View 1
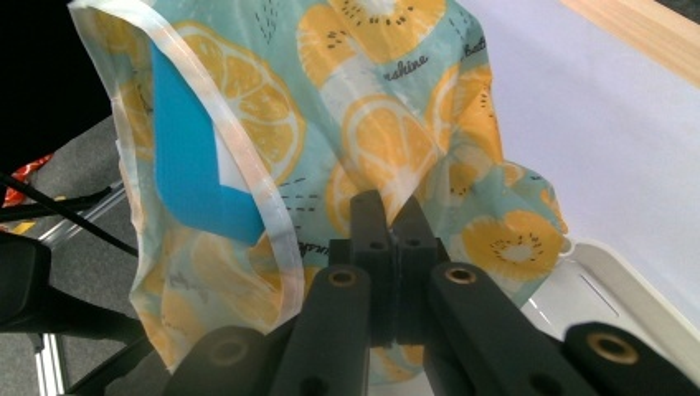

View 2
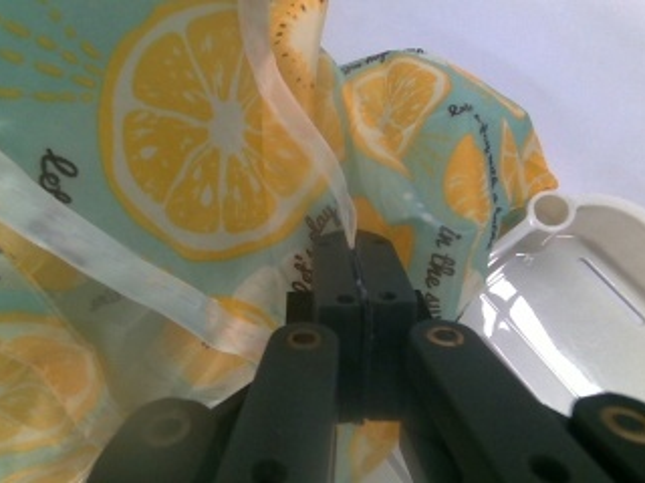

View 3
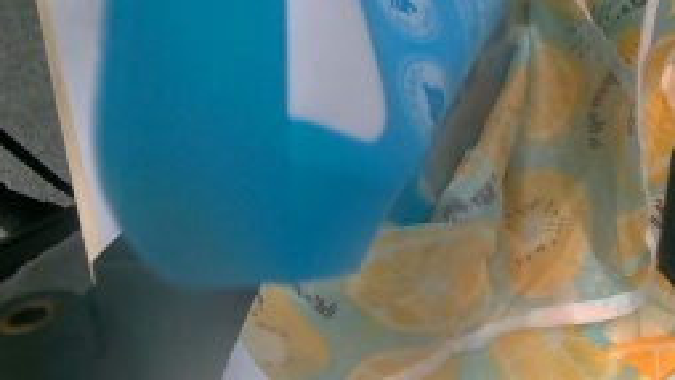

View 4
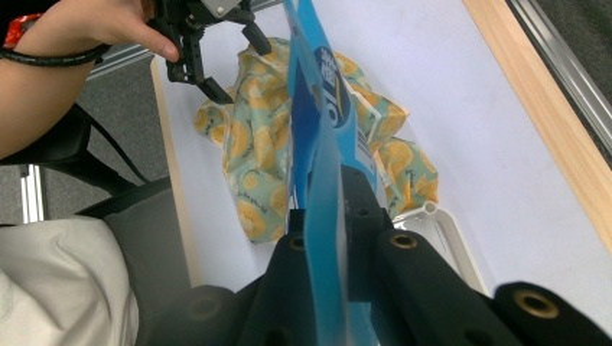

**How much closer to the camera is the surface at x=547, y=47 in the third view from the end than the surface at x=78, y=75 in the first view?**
89.8 cm

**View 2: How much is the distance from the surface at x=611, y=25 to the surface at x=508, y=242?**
about 13.3 cm

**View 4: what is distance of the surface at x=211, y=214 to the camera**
about 45.0 cm

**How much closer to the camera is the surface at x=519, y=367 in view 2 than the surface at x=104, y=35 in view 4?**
12.4 cm

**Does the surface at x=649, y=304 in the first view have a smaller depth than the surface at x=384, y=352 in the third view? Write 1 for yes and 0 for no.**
0

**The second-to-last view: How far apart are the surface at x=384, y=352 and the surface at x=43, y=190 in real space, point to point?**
about 116.4 cm

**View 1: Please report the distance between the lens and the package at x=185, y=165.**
about 9.4 cm

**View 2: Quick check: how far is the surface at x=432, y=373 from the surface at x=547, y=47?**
about 21.7 cm

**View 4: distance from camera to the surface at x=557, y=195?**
about 40.2 cm

